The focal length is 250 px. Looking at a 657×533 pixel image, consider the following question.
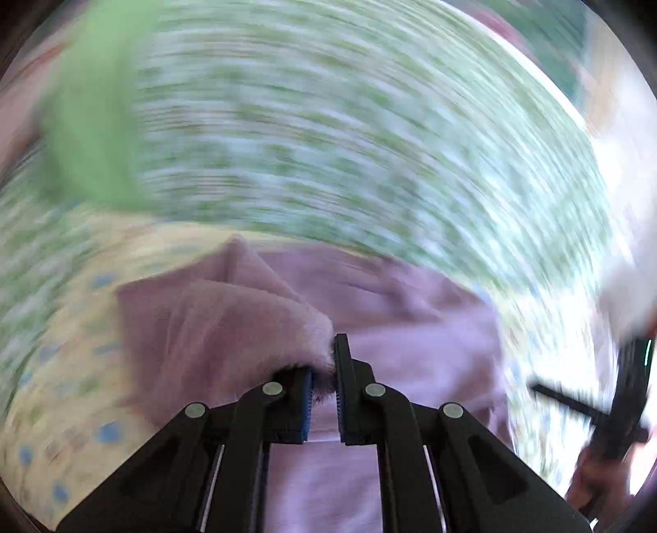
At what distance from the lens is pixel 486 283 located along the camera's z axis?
0.357m

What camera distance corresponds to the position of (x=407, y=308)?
299mm

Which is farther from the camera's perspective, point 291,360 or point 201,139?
point 201,139

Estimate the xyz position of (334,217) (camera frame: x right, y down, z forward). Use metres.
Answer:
(0.013, -0.066, 0.281)

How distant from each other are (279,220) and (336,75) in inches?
6.88

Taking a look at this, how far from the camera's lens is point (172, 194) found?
0.253 meters

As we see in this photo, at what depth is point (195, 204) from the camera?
267mm

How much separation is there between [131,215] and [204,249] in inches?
5.03

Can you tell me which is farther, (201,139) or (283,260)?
(283,260)

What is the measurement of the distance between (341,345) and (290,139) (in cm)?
19.9

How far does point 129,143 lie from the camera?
0.624ft

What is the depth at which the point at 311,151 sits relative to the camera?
22.6 centimetres

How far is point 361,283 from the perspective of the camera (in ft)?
1.006

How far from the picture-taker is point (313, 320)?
114mm

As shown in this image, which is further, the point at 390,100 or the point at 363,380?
the point at 390,100

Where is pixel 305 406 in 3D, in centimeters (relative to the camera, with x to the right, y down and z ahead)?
(-0.6, 4.2, 7.4)

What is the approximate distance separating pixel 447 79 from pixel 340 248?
237 mm

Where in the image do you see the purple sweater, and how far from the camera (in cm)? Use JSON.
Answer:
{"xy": [394, 320], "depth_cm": 28.7}
